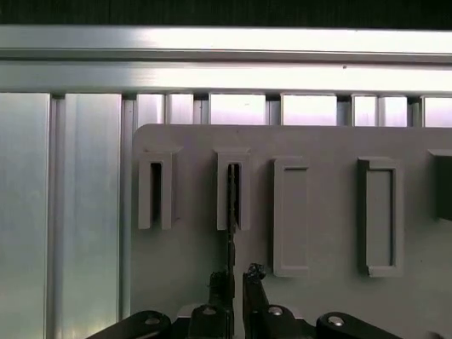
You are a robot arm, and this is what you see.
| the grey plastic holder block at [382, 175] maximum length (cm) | 6 |
